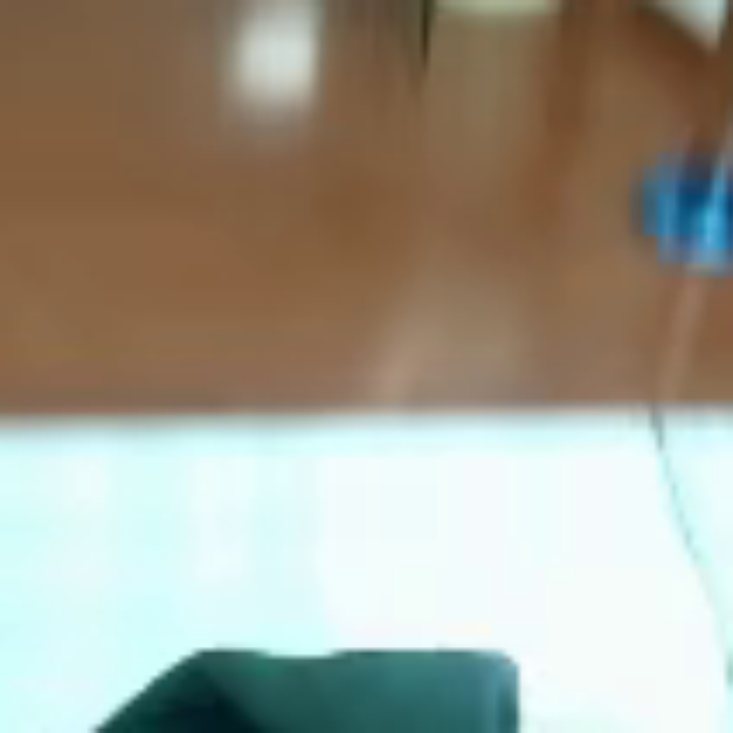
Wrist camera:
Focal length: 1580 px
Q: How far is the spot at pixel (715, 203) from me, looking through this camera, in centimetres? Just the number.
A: 110.3
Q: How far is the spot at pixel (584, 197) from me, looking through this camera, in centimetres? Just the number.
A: 110.4
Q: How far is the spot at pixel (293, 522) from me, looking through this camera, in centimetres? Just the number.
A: 88.7
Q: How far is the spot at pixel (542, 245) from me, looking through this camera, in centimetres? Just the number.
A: 106.8
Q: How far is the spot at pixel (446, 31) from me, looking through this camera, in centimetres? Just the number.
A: 123.6
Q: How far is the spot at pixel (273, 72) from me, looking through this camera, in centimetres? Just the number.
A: 118.5
